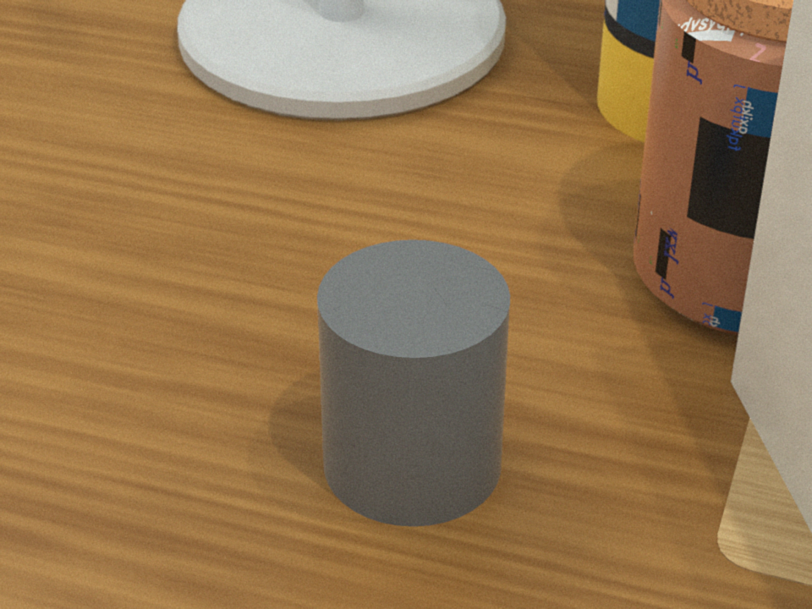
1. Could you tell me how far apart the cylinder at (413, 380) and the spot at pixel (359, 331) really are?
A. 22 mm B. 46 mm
A.
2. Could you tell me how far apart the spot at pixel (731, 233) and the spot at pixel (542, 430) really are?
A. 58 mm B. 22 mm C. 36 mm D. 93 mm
D.
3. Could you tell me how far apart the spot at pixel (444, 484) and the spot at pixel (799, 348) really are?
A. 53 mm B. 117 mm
B.
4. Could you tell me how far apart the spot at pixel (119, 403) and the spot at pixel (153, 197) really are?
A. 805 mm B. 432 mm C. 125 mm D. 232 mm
C.
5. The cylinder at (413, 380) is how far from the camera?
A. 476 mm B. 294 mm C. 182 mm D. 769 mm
A.
